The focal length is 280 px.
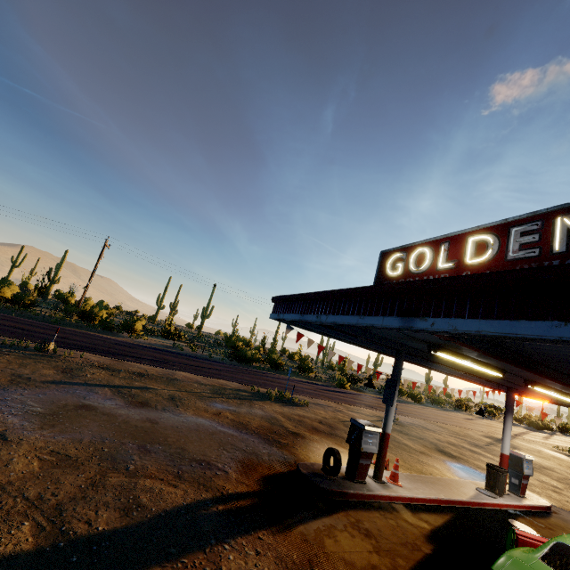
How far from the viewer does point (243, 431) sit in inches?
392

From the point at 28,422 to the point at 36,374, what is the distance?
13.4 feet

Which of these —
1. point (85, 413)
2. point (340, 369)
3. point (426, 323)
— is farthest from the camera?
point (340, 369)

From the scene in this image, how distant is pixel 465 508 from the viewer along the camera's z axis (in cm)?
875

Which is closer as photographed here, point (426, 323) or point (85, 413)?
point (426, 323)

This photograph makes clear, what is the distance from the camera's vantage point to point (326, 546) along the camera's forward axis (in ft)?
17.1

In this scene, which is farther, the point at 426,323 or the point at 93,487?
the point at 93,487

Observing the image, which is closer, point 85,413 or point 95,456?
point 95,456

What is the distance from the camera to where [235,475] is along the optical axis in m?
6.84

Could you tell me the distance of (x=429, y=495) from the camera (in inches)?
333

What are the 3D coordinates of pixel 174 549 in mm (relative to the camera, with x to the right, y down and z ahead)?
(-1619, 3868, 4160)

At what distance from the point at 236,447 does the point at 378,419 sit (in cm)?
1358

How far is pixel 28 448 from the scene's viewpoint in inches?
220

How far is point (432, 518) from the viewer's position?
294 inches

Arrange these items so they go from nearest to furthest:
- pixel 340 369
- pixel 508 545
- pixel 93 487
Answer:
pixel 93 487
pixel 508 545
pixel 340 369

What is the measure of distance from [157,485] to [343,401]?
1833 centimetres

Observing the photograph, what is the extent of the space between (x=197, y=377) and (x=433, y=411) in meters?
28.6

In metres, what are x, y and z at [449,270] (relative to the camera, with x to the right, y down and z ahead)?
(3.84, -0.34, 6.66)

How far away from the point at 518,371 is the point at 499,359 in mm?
3496

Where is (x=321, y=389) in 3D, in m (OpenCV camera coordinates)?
(3.29, 9.32, 25.38)

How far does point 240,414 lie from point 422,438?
1170 centimetres

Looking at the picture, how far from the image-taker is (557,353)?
15.4 feet

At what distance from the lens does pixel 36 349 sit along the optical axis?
12.3 metres
